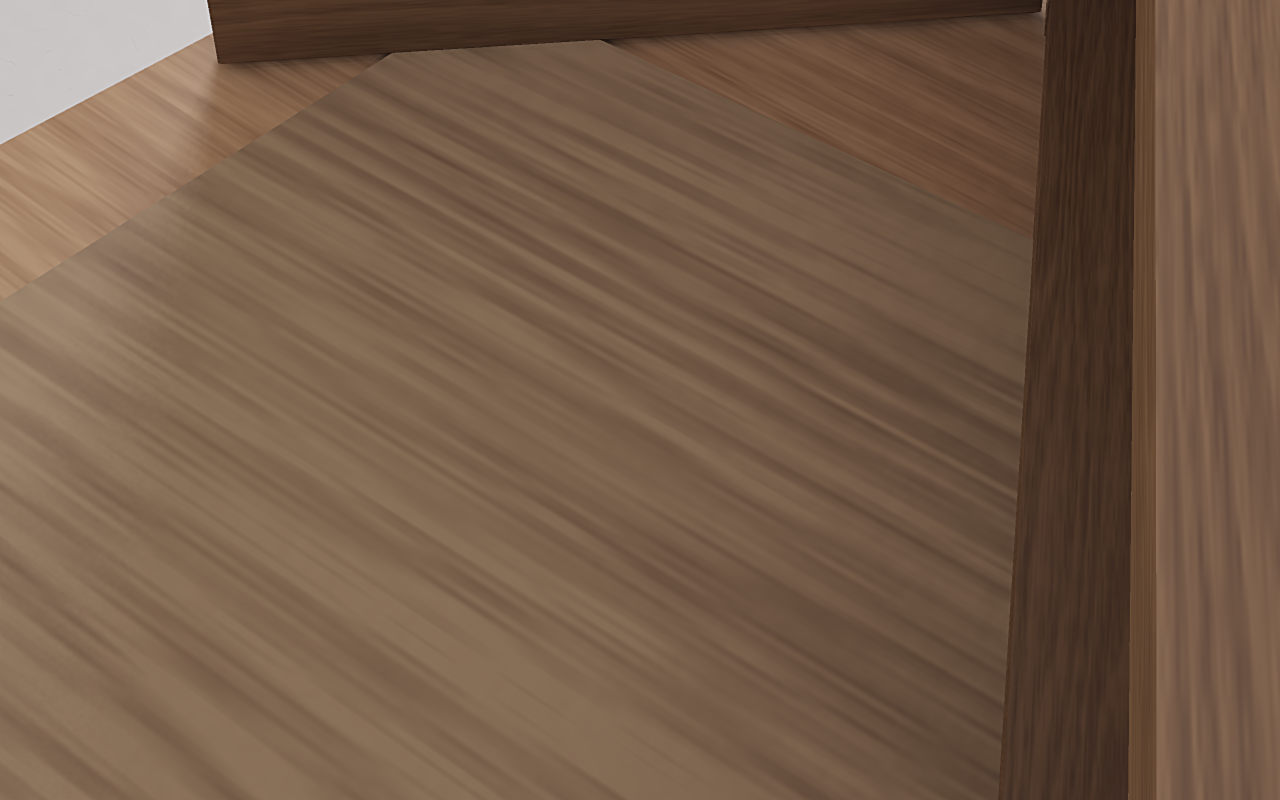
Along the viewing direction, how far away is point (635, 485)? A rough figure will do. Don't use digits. Fifty centimetres
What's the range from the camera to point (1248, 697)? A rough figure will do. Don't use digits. Nineteen centimetres
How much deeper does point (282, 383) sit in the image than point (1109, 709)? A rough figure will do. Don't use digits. Ten centimetres
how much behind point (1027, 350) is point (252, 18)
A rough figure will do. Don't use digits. Nine centimetres
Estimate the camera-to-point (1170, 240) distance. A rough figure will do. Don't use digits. Twenty-three centimetres
